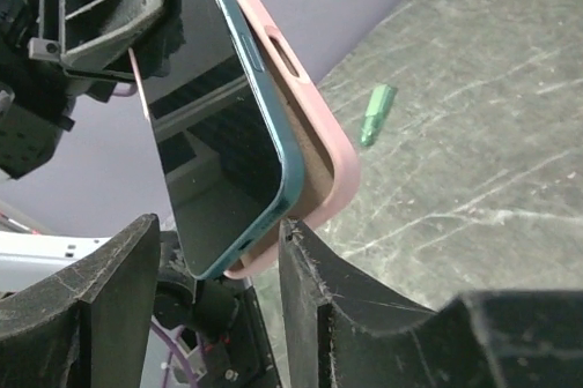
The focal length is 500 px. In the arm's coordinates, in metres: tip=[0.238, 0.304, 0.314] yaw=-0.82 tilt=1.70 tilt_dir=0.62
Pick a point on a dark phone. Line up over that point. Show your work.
Dark phone: pixel (215, 117)
Spot straight below the gripper: below the picture
Gap right in the picture ≈ 0.003 m
Gap up in the picture ≈ 0.045 m
Picture right, in the arm's axes = (cos(yaw), sin(yaw)) = (cos(-0.82), sin(-0.82)) = (0.682, -0.731)
Picture up, in the arm's axes = (-sin(yaw), cos(yaw)) = (0.731, 0.682)
Move = gap right · picture right + gap up · picture up = 0.003 · (0.682, -0.731) + 0.045 · (0.731, 0.682) = (0.035, 0.028) m
Goal = tip + move = (0.238, 0.304) + (0.035, 0.028) = (0.273, 0.332) m
Distance to move = √(0.035² + 0.028²) = 0.045 m
Already lined up (within 0.02 m)? 0.045 ≥ 0.02, so no
